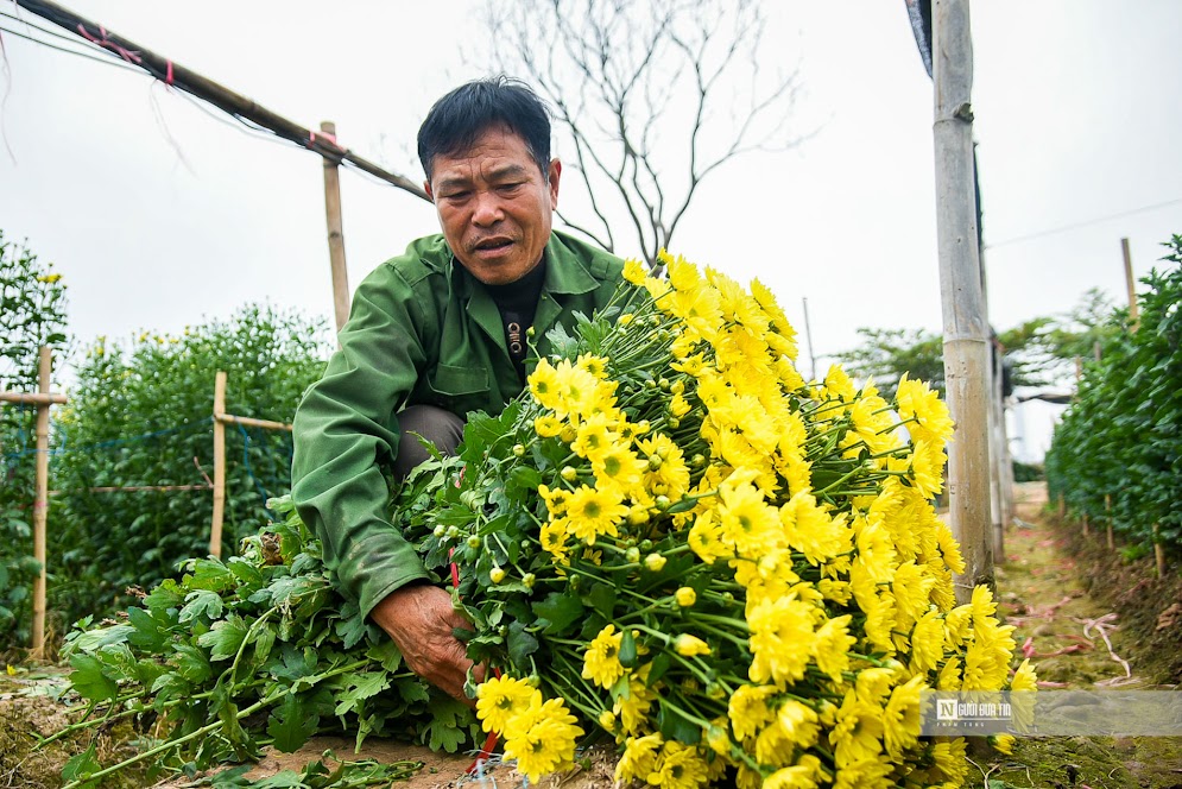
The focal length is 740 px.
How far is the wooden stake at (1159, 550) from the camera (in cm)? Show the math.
Edges: (1156, 522), (1162, 578)
Actual size ≈ 33.5 cm
Size in pixels = √((1162 - 1156)² + (578 - 522)²) = 56 px
Distance = focal length · actual size / size in pixels = 740 · 33.5 / 56 = 442.7 cm
